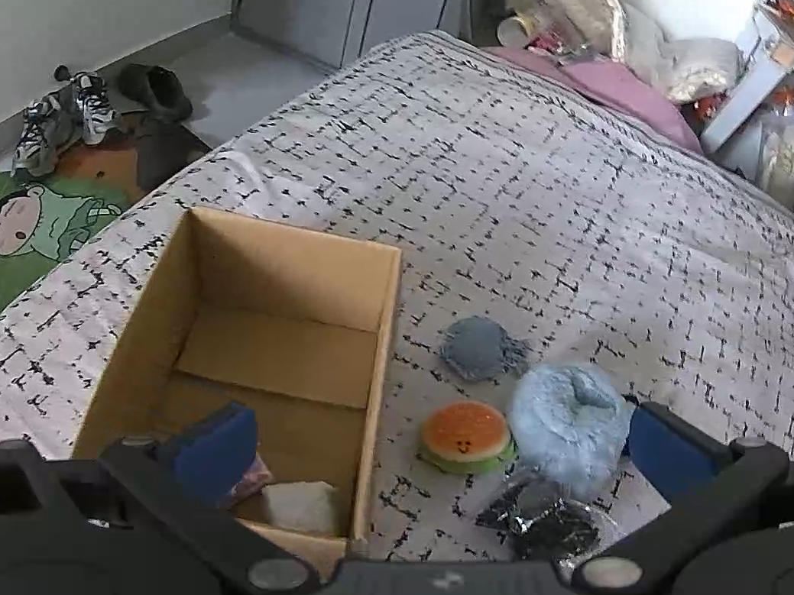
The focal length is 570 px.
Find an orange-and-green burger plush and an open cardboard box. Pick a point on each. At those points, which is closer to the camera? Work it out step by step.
Orange-and-green burger plush: at (468, 438), depth ≈ 35.5 cm
Open cardboard box: at (269, 328), depth ≈ 40.2 cm
Comparison: 35.5 < 40.2
Closer: orange-and-green burger plush
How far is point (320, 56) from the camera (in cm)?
154.6
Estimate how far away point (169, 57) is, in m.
1.420
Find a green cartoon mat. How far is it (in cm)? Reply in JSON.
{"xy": [10, 250], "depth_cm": 86.3}
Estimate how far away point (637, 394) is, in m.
0.437
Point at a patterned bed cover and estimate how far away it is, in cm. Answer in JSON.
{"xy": [606, 220], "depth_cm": 60.0}
